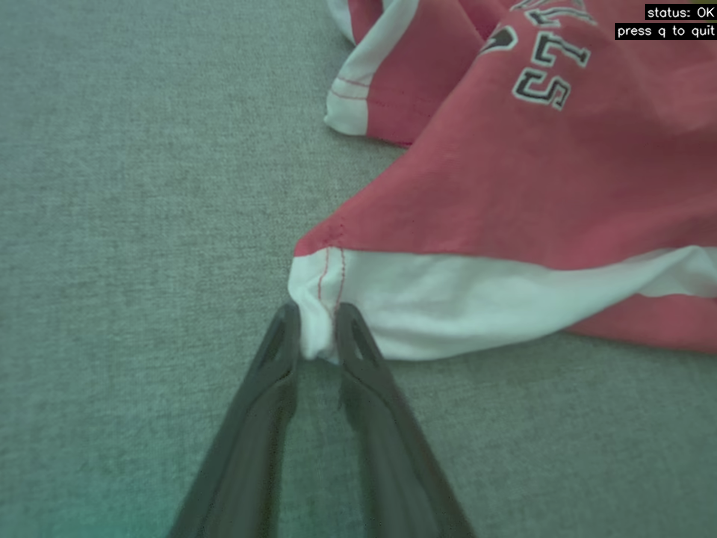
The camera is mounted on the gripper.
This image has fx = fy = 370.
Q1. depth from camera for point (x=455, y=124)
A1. Approx. 4.2in

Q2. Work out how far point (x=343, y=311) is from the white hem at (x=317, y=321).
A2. Approx. 0.3in

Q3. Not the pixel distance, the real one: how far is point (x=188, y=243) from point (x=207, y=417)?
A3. Approx. 2.0in

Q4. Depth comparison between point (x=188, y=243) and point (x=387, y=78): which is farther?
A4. Point (x=387, y=78)

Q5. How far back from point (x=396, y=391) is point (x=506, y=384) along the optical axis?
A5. Approx. 1.5in

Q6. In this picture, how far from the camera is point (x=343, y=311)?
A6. Approx. 3.8in

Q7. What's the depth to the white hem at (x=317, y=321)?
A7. Approx. 3.8in

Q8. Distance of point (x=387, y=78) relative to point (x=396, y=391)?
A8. Approx. 4.3in

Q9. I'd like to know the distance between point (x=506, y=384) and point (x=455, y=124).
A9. Approx. 3.0in

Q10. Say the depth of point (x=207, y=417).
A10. Approx. 3.3in

